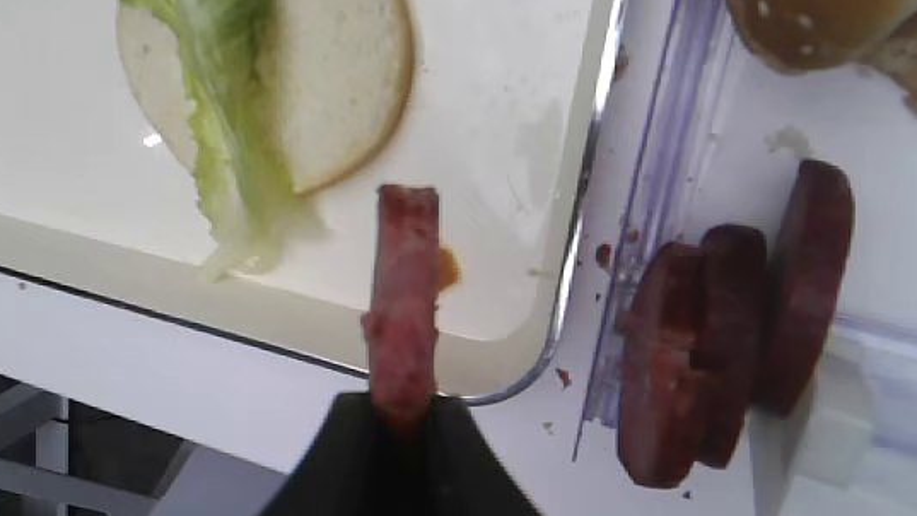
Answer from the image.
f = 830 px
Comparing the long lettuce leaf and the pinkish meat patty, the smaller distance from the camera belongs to the pinkish meat patty.
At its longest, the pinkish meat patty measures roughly 0.036 m.
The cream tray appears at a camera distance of 0.251 m.
